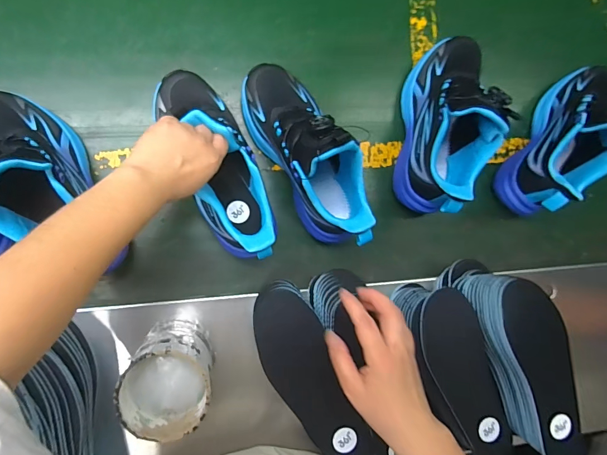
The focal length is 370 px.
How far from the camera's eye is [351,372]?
1.096ft

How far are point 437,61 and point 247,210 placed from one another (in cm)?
31.9

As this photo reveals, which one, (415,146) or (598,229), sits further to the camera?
(598,229)

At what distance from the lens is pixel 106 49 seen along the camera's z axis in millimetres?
436

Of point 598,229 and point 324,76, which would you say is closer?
point 324,76

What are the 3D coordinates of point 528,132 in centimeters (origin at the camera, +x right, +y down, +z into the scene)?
(33.4, -14.3, 57.9)

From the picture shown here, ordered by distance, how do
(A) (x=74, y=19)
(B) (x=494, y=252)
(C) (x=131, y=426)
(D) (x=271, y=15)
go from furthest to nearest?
(B) (x=494, y=252)
(D) (x=271, y=15)
(A) (x=74, y=19)
(C) (x=131, y=426)

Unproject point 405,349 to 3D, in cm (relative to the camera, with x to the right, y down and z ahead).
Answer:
(8.9, 10.8, 33.4)

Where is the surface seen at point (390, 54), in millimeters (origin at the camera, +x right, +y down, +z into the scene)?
(123, -248, 538)

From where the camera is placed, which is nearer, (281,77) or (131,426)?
(131,426)

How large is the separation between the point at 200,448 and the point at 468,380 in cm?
34.7

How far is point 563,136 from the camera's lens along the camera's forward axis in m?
0.484

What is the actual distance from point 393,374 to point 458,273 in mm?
228

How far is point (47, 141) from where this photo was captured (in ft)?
1.248

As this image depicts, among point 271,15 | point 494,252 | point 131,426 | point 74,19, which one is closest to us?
point 131,426

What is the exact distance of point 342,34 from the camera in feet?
1.739

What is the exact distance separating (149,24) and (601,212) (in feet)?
2.319

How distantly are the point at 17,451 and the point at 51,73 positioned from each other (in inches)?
16.58

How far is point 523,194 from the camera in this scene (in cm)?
51.5

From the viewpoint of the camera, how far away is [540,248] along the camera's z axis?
1.909 ft

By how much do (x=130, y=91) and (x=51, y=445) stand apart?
0.387 metres

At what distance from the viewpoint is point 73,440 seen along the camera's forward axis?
0.339m

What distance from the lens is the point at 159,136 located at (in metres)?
0.321
